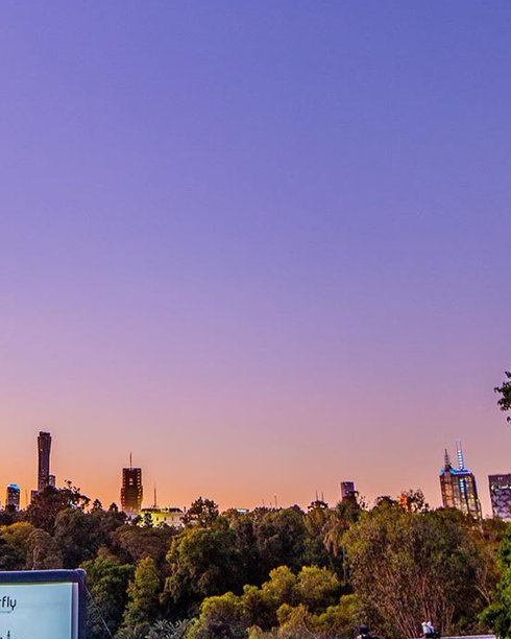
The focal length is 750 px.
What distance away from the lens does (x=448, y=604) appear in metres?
30.8

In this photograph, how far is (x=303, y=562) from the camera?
174 feet

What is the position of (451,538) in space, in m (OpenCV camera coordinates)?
(8.74, 10.01, 34.37)

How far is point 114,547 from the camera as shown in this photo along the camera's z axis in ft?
240

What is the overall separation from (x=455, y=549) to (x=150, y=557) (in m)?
30.8

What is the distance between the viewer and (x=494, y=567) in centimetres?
3169

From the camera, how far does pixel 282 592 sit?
136 ft

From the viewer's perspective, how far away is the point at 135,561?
218 ft

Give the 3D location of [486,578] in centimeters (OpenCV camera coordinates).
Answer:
(992, 1137, 3300)

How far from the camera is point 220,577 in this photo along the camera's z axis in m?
51.6

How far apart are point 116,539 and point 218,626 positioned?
34.5 metres

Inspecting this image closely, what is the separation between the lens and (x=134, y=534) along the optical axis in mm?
69422

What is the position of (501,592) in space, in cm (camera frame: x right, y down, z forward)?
(491, 556, 1536)

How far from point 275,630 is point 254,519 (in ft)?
82.9

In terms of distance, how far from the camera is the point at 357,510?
60903 mm

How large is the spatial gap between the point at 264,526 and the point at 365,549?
80.1 ft

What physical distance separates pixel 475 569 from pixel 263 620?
13.0 metres

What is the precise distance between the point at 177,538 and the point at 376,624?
2799cm
